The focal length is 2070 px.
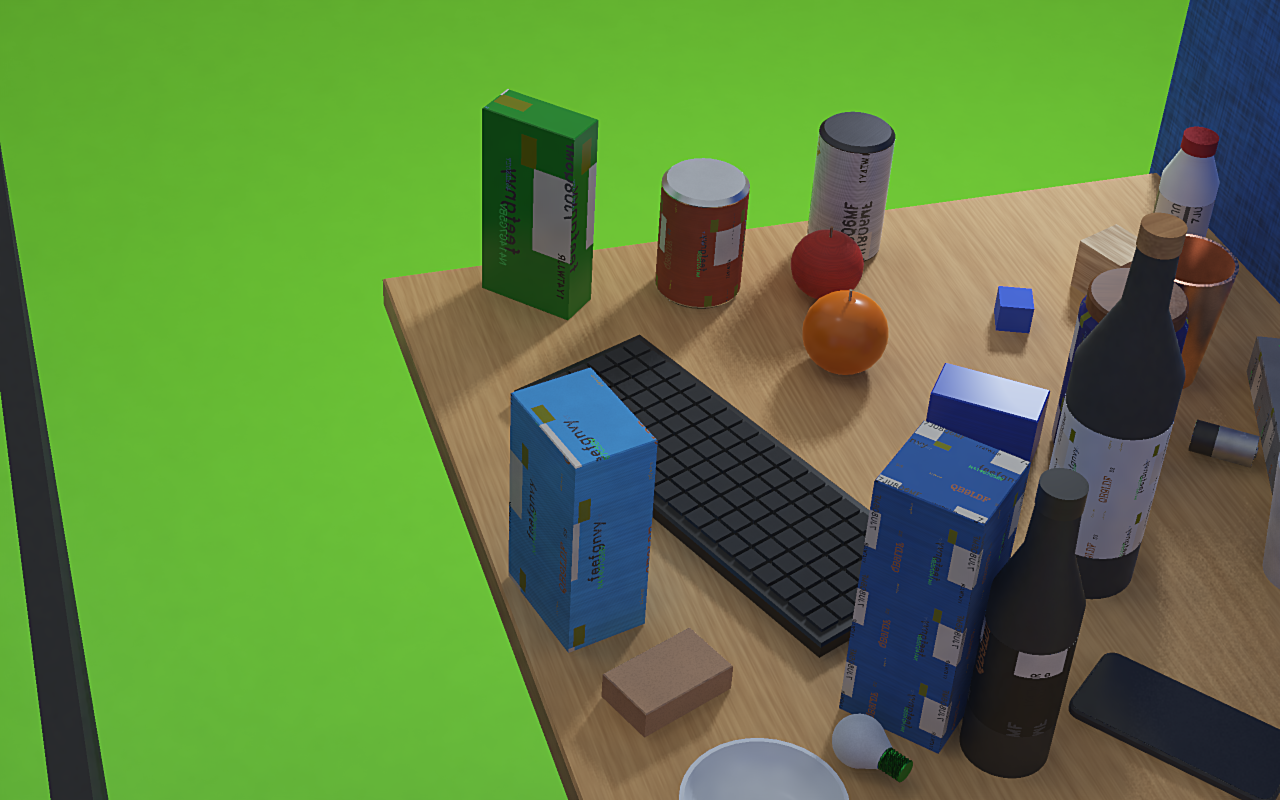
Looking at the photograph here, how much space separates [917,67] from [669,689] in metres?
2.642

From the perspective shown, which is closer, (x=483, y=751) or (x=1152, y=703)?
(x=1152, y=703)

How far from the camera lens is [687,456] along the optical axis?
1.588 meters

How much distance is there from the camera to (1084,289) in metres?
1.815

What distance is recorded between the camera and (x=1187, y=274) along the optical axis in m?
1.708

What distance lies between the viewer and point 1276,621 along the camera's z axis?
1.500 metres

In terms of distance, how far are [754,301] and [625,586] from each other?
16.82 inches

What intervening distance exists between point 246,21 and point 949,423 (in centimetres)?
255.5

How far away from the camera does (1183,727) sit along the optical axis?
1401 millimetres

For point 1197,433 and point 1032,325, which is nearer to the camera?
point 1197,433

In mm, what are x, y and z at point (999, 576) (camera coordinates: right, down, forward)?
(227, 111, 1304)

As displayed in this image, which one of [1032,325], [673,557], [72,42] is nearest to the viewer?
[673,557]

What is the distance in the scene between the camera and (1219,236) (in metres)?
1.896

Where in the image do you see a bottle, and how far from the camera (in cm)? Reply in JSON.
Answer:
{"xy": [1028, 637], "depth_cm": 129.0}

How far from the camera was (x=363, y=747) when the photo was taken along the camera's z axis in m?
2.468

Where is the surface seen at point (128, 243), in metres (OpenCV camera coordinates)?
(-0.810, -0.248, 3.273)

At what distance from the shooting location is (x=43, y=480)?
1205 millimetres

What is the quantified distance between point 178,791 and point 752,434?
1092mm

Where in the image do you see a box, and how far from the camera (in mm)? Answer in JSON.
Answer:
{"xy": [538, 203], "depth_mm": 1693}
